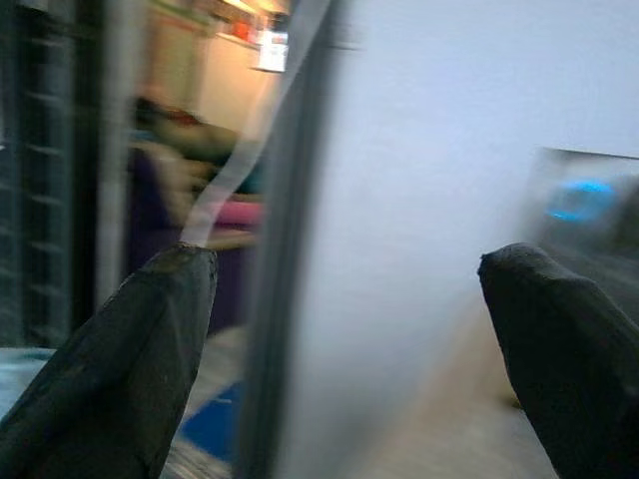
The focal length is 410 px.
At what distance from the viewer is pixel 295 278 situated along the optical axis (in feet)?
2.417

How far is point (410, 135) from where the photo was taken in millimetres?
623

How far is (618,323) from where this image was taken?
65 millimetres

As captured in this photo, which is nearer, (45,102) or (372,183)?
(372,183)

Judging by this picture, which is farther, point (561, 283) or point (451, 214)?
point (451, 214)

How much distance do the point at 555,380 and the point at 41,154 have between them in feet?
4.194

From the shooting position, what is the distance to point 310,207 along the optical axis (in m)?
0.699

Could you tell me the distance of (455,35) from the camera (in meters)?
0.571

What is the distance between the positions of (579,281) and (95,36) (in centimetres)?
116.6

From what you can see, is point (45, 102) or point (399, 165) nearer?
point (399, 165)

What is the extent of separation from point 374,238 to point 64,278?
2.883 feet

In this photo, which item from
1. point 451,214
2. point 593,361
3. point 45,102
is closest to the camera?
point 593,361

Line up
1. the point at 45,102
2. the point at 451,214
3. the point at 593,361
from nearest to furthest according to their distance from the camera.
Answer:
the point at 593,361 < the point at 451,214 < the point at 45,102

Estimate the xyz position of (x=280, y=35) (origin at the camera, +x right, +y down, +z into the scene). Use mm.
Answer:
(-62, -312, 641)

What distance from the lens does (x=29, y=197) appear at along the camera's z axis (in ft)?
3.586

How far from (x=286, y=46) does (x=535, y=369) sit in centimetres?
64.8

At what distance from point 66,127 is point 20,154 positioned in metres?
0.195

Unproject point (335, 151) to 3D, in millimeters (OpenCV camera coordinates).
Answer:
(27, -137, 682)

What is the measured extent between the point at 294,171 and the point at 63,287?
0.802 meters

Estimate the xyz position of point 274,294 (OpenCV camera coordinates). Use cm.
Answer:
(-8.2, 11.1, 73.1)

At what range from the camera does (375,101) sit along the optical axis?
64.0cm

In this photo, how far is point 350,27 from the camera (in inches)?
24.88

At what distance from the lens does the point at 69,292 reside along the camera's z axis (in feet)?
3.557
